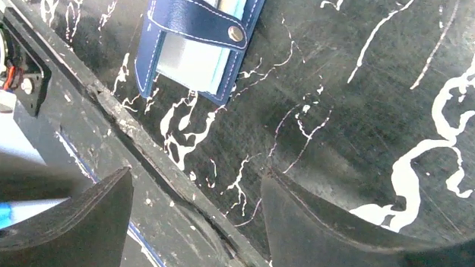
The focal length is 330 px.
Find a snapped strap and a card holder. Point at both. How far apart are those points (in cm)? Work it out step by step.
Snapped strap: at (197, 18), depth ≈ 17.1 cm
Card holder: at (201, 58), depth ≈ 22.1 cm
Difference across the image ≈ 1.0 cm
Depth difference = 22.1 - 17.1 = 5.0 cm
Total distance = √(difference across the image² + depth difference²) = √(1.0² + 5.0²) = 5.1 cm
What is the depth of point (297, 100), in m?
0.20
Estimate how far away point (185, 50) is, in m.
0.22
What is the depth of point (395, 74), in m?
0.16
